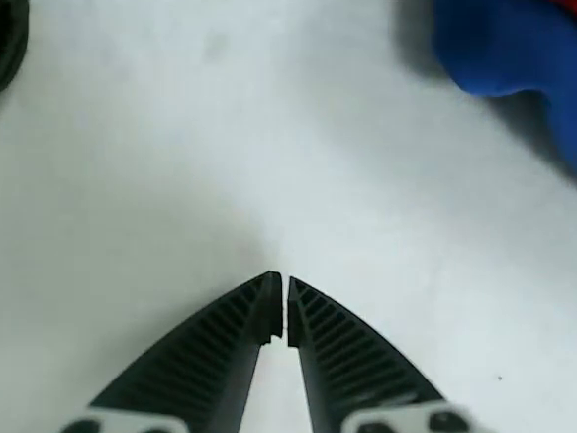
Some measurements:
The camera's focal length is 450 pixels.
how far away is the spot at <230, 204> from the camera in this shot About 13.2 cm.
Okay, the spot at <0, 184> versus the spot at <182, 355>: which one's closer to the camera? The spot at <182, 355> is closer to the camera.
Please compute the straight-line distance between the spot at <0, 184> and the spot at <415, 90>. About 12.3 cm.
